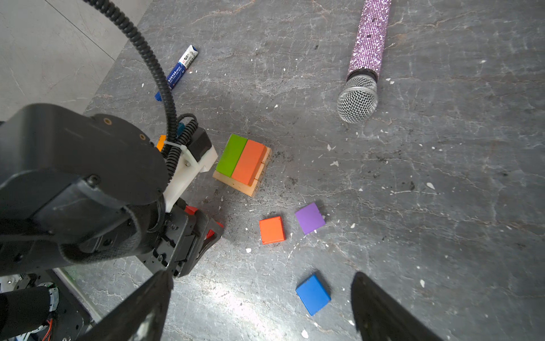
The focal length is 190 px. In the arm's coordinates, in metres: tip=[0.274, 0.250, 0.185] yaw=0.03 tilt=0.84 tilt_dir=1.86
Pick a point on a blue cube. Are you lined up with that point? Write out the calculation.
Blue cube: at (315, 297)
Where the gripper would land if lowered straight down: (295, 255)
Error right in the image ≈ 0.022 m
Error up in the image ≈ -0.041 m
Image right, in the arm's axes = (cos(yaw), sin(yaw)) = (cos(0.03), sin(0.03)) = (1.000, 0.030)
Image up, in the arm's axes = (-sin(yaw), cos(yaw)) = (-0.030, 1.000)
Move = error right × image right + error up × image up = 0.022 × (1.000, 0.030) + (-0.041) × (-0.030, 1.000) = (0.023, -0.040) m
Target = tip + move = (0.274, 0.250) + (0.023, -0.040) = (0.297, 0.210) m
Length of the move = √(0.023² + (-0.040)²) = 0.046 m
Lined up (within 0.02 m)? 0.046 ≥ 0.02, so no
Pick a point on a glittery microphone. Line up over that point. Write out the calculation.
Glittery microphone: at (358, 98)
Where the gripper would land if lowered straight down: (295, 255)
Error right in the image ≈ 0.095 m
Error up in the image ≈ 0.173 m
Image right, in the arm's axes = (cos(yaw), sin(yaw)) = (cos(0.03), sin(0.03)) = (1.000, 0.030)
Image up, in the arm's axes = (-sin(yaw), cos(yaw)) = (-0.030, 1.000)
Move = error right × image right + error up × image up = 0.095 × (1.000, 0.030) + 0.173 × (-0.030, 1.000) = (0.090, 0.176) m
Target = tip + move = (0.274, 0.250) + (0.090, 0.176) = (0.364, 0.426) m
Length of the move = √(0.090² + 0.176²) = 0.198 m
Lined up to begin with (within 0.02 m)? 0.198 ≥ 0.02, so no
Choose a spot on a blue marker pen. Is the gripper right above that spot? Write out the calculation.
Blue marker pen: at (190, 53)
Where the gripper would land if lowered straight down: (295, 255)
Error right in the image ≈ -0.192 m
Error up in the image ≈ 0.367 m
Image right, in the arm's axes = (cos(yaw), sin(yaw)) = (cos(0.03), sin(0.03)) = (1.000, 0.030)
Image up, in the arm's axes = (-sin(yaw), cos(yaw)) = (-0.030, 1.000)
Move = error right × image right + error up × image up = -0.192 × (1.000, 0.030) + 0.367 × (-0.030, 1.000) = (-0.203, 0.361) m
Target = tip + move = (0.274, 0.250) + (-0.203, 0.361) = (0.071, 0.611) m
Length of the move = √((-0.203)² + 0.361²) = 0.414 m
Lined up (within 0.02 m)? 0.414 ≥ 0.02, so no
